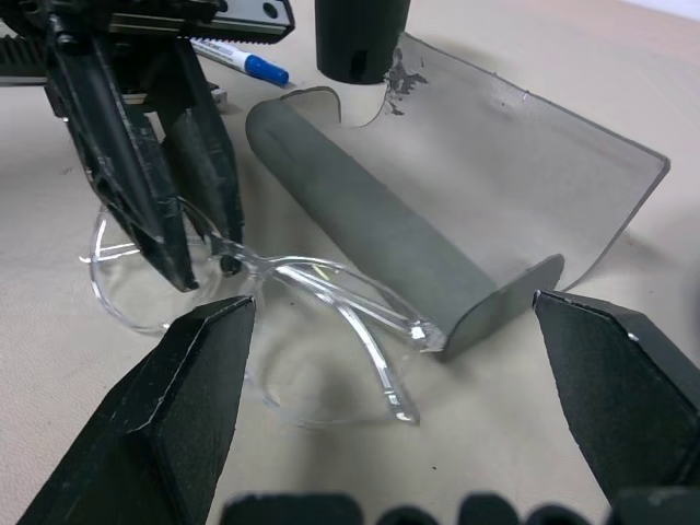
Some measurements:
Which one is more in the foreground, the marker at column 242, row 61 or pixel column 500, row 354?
The nearer one is pixel column 500, row 354.
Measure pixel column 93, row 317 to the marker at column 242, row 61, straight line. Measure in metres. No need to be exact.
approx 0.21m
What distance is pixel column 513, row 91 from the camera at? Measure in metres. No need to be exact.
0.18m.
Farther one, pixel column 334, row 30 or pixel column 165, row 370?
Pixel column 334, row 30 is the more distant one.
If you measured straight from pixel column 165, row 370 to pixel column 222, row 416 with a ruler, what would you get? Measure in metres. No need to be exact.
My estimate is 0.02m.
